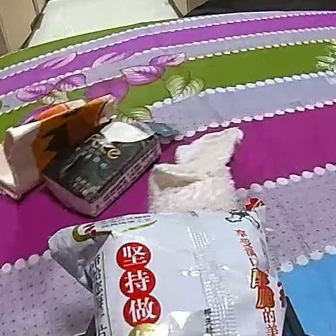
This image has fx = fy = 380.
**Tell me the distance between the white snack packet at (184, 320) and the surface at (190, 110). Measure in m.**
0.214

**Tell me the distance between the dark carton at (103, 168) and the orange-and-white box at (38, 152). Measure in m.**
0.046

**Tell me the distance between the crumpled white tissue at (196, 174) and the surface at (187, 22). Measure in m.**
0.302

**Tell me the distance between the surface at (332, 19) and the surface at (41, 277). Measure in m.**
0.426

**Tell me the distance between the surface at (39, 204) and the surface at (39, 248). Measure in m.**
0.035

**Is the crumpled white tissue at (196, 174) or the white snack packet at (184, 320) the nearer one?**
white snack packet

